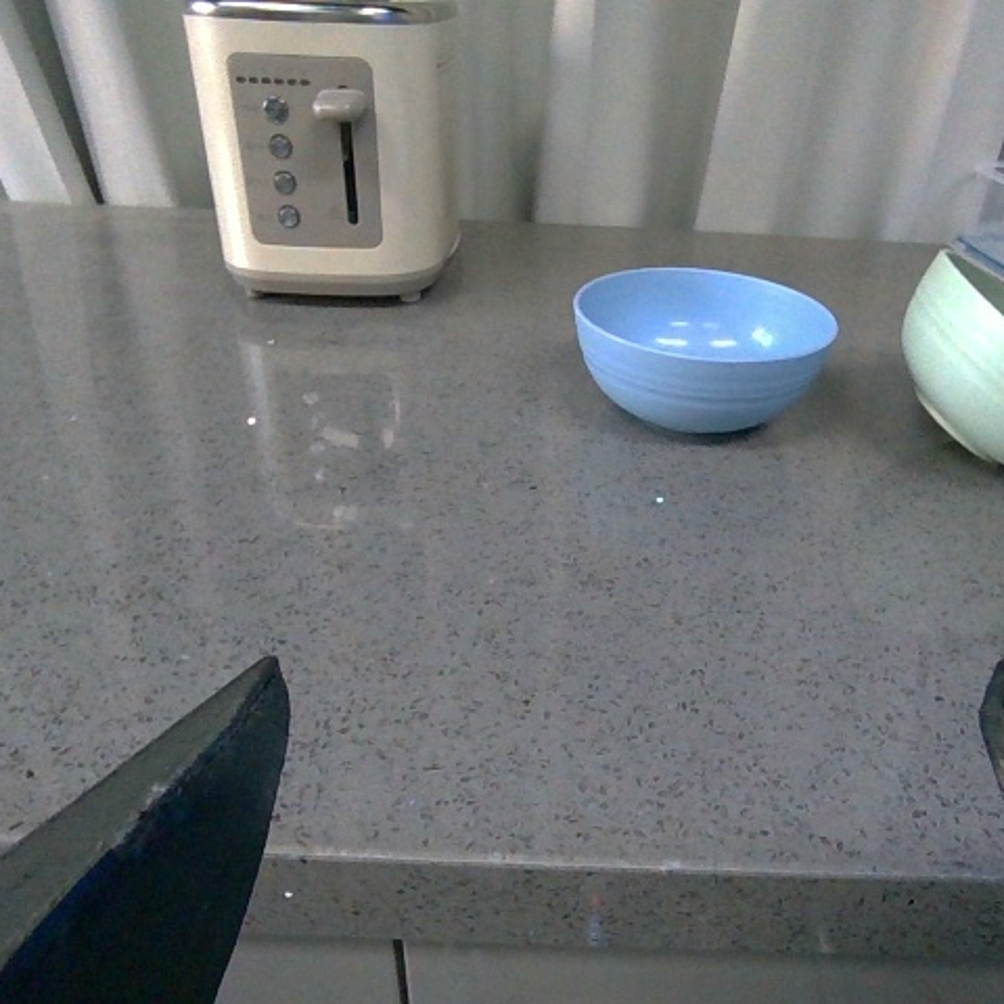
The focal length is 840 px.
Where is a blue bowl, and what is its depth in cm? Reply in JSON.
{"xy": [724, 333], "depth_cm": 48.2}
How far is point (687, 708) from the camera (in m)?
0.268
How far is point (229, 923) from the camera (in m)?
0.086
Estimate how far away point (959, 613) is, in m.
0.316
